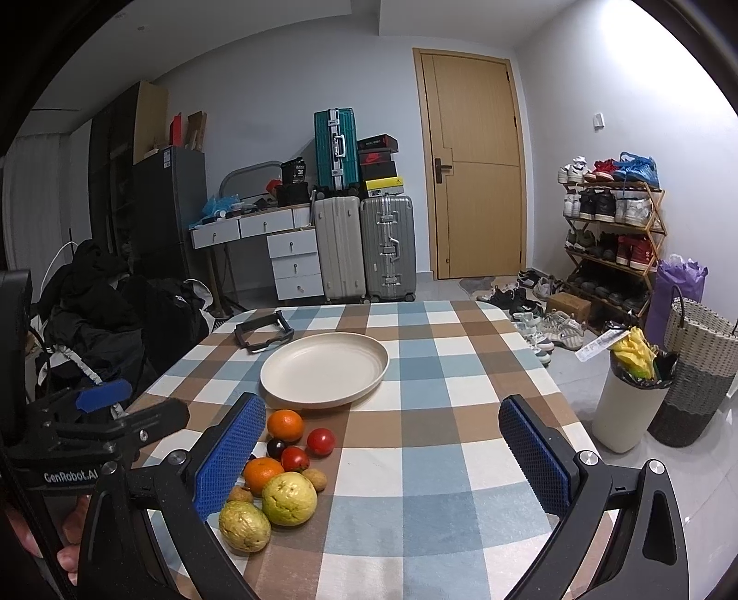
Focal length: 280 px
Estimate how far from the lens the spot at (511, 239) is. A rough figure will do. Write numbers in words.
Answer:
two hundred seventy-six centimetres
Estimate how far from the lens the spot at (288, 283) is. A rough figure will do. Write numbers in words.
Answer:
two hundred twenty-one centimetres
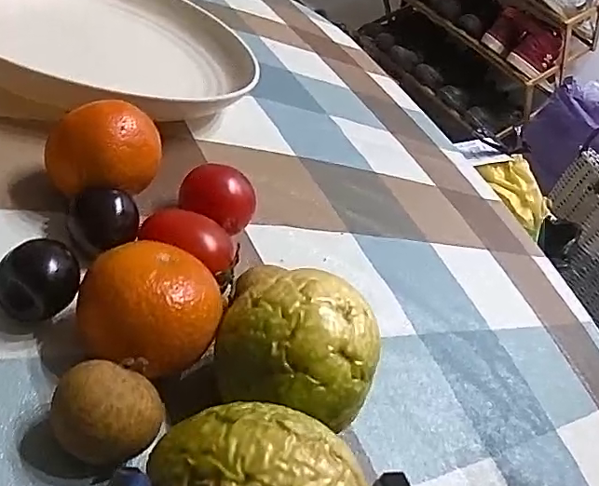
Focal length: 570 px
Estimate how far from the lens the spot at (356, 339) is. A rough figure will do. Write numbers in words.
Answer:
sixteen centimetres
Estimate how far from the lens the spot at (171, 337) is. A rough figure will do. Write numbers in words.
Answer:
sixteen centimetres
